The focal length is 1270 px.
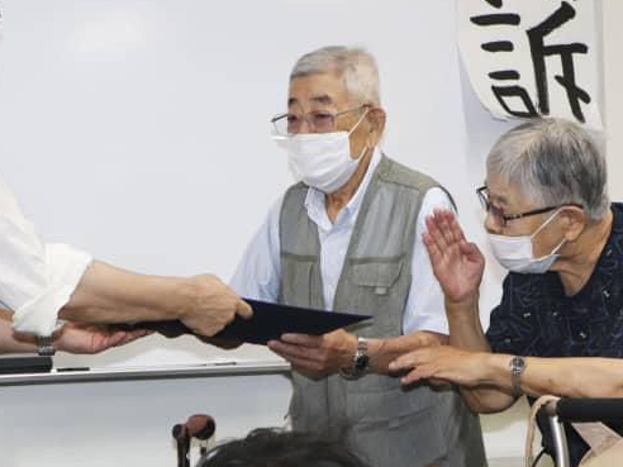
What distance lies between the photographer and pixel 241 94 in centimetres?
375

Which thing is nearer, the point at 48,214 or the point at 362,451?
the point at 362,451

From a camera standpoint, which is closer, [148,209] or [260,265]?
[260,265]

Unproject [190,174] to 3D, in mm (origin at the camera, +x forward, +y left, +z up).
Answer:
(3701, 352, 173)

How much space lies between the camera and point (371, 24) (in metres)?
3.90

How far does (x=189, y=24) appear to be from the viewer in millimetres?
3709

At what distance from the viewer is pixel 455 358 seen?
8.51 feet

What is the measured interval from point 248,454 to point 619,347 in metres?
1.25

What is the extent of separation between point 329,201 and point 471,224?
0.99 m

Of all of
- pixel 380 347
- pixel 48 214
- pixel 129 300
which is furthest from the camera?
pixel 48 214

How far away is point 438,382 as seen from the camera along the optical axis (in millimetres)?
2730

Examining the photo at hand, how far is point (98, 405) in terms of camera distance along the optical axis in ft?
12.1

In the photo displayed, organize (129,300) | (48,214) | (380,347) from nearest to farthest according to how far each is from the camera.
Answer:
(129,300) < (380,347) < (48,214)

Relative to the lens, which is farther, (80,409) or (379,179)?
(80,409)

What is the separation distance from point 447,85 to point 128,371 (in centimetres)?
133

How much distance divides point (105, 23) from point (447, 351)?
1.57 m

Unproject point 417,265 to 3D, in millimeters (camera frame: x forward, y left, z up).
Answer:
(2838, -235, -70)

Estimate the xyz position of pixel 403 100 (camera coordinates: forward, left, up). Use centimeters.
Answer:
(393, -28, 41)

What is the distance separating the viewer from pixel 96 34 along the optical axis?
3.62 meters

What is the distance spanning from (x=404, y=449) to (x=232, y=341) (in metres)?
0.45

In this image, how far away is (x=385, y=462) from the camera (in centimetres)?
278

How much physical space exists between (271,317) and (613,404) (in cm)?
79

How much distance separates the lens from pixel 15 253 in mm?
2074
